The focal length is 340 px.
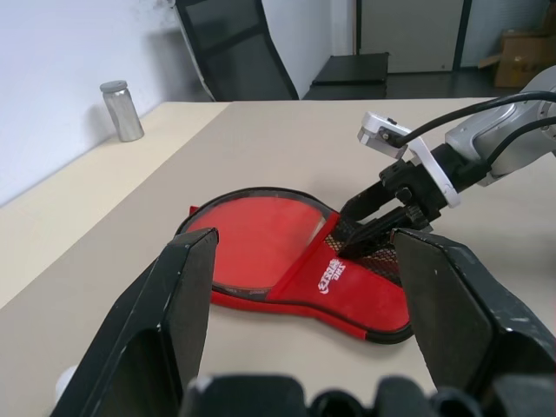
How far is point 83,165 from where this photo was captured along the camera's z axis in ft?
2.113

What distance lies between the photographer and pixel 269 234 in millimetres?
377

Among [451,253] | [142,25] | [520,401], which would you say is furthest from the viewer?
[142,25]

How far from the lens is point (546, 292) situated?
0.270 meters

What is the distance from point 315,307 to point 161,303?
241 mm

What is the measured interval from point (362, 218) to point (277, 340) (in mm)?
153

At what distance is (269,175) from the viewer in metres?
0.496

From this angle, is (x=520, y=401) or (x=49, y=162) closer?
(x=520, y=401)

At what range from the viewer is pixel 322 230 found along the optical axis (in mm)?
365

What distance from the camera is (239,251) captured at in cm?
36.2

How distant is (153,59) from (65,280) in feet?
2.272

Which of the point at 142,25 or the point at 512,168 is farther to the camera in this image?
the point at 142,25

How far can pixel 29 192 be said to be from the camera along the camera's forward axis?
23.01 inches

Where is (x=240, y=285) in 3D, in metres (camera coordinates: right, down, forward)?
(-0.033, 0.067, 0.322)

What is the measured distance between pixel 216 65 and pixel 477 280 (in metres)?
0.999

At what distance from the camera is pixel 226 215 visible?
41.7 centimetres

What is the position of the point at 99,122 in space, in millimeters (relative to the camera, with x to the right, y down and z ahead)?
(-373, -196, 720)

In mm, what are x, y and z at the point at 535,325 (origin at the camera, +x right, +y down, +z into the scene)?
(47, 20, 60)

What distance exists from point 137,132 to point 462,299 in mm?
764

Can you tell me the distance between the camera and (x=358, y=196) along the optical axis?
0.351 meters

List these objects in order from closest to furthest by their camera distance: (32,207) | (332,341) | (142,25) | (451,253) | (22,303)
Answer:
1. (451,253)
2. (332,341)
3. (22,303)
4. (32,207)
5. (142,25)

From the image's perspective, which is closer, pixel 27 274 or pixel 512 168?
pixel 512 168

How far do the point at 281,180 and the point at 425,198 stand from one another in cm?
23.2
